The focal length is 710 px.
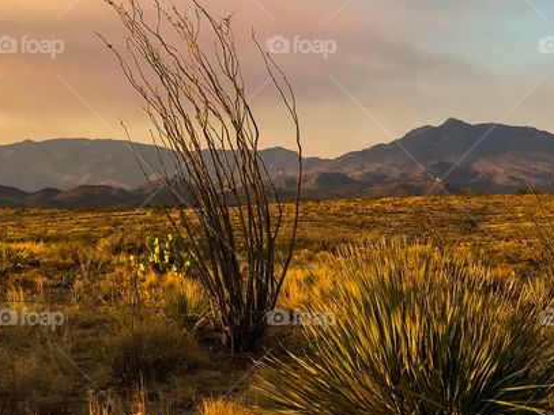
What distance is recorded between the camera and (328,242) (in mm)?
22477

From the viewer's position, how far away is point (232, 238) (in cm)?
745

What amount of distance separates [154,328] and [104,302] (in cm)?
332

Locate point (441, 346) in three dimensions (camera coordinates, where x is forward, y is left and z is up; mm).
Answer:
(3612, -831, -699)

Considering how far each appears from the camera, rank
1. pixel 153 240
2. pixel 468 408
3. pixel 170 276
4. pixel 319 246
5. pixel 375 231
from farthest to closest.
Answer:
pixel 375 231
pixel 319 246
pixel 153 240
pixel 170 276
pixel 468 408

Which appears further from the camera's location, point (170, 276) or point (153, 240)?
point (153, 240)

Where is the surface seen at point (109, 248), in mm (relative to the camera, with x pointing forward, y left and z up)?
(20178, 4741, -1152)

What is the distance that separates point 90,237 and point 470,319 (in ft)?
70.3

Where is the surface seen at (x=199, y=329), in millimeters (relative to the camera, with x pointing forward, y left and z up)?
(8127, 881, -1390)

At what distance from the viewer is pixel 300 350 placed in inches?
297

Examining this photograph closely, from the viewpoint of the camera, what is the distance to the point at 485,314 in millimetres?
3764

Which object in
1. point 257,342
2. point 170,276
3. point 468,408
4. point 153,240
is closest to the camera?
point 468,408

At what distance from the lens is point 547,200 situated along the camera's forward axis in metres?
43.7

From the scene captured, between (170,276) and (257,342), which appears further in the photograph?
(170,276)

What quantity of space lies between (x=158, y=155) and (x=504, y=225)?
26137mm

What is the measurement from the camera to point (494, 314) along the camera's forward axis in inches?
150

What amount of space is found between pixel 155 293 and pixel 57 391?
395 cm

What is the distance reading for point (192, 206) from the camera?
7.68m

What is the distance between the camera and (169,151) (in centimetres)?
760

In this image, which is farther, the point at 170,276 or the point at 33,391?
the point at 170,276

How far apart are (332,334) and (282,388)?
0.44 meters

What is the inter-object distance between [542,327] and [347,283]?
1158 mm

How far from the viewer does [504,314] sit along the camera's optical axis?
380cm
